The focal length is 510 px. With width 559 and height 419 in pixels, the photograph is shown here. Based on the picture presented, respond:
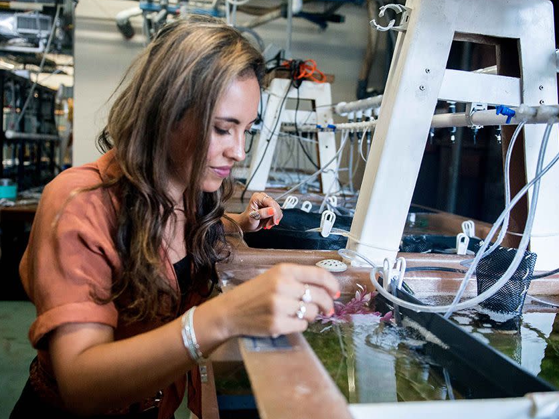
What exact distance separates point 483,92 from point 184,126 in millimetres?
649

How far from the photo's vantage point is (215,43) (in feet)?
2.86

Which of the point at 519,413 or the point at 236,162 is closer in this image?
the point at 519,413

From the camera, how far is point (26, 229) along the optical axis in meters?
3.87

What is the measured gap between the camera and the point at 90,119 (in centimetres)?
496

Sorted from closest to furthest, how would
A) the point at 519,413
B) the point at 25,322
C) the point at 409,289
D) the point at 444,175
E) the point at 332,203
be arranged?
the point at 519,413
the point at 409,289
the point at 332,203
the point at 25,322
the point at 444,175

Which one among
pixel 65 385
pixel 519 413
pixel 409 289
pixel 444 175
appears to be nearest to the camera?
pixel 519 413

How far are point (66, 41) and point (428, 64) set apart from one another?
277 inches

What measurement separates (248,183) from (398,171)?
1690 mm

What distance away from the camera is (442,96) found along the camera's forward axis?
3.53 feet

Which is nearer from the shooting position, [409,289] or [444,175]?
[409,289]

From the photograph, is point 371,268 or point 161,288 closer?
point 161,288

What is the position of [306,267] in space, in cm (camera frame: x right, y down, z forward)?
(3, 7, 64)

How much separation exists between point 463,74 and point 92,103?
178 inches

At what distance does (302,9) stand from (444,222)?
148 inches

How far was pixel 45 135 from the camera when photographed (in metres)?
5.59

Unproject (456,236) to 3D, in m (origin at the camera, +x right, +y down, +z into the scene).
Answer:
(0.54, 0.08, 1.58)

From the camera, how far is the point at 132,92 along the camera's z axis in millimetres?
915

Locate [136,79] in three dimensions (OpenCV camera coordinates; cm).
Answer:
(-26, -24, 91)

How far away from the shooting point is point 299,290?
0.62m

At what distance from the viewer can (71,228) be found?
75 centimetres

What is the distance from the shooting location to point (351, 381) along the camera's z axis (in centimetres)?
69

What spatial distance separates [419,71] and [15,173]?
18.3ft
